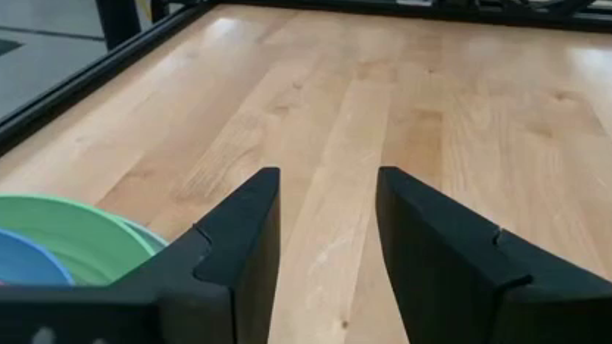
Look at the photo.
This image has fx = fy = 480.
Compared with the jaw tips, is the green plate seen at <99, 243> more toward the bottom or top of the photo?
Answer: bottom
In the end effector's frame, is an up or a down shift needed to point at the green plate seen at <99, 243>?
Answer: down
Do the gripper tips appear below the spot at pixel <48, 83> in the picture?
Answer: yes
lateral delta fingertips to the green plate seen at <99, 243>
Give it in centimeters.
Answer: left: 11.0 centimeters
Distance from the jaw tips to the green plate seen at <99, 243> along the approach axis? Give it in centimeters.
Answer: 11.8 centimeters
